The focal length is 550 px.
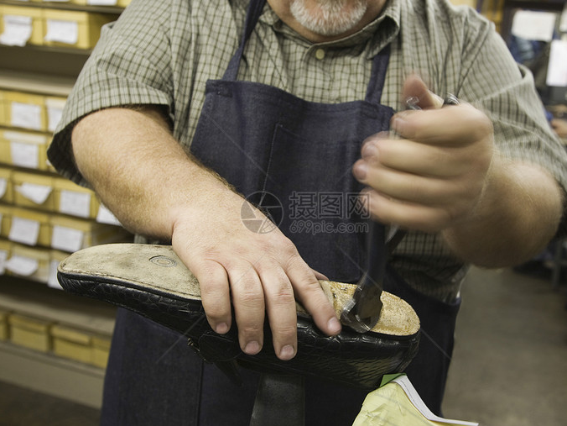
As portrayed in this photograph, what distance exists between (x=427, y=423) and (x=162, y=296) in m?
0.30

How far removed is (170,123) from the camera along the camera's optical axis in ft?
3.17

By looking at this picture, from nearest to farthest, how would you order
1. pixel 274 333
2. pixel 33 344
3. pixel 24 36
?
pixel 274 333 → pixel 24 36 → pixel 33 344

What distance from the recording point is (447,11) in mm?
982

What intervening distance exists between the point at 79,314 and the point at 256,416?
1822 mm

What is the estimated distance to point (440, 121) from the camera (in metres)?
0.48

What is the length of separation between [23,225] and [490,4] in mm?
3937

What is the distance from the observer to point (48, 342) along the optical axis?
2.35 meters

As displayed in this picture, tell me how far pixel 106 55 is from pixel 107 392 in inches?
24.6

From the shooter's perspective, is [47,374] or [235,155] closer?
[235,155]

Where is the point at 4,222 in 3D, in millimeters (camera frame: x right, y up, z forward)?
(-1114, -37, 2255)

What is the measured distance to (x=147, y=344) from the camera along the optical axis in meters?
0.92

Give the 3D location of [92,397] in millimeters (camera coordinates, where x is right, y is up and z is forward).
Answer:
(-787, -759, 2315)

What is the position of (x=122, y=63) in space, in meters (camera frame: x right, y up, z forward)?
(-0.26, 0.24, 0.90)

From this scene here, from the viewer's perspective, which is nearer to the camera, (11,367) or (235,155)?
(235,155)

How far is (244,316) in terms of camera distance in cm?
56

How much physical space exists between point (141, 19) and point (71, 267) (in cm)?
53

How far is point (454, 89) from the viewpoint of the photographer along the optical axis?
94 centimetres

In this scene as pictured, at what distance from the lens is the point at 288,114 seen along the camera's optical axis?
88 cm

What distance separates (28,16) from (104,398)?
1.46 m

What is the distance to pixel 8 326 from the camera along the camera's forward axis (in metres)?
2.44

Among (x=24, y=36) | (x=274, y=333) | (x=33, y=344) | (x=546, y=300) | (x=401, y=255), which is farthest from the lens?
(x=546, y=300)

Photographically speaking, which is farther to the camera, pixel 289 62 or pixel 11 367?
pixel 11 367
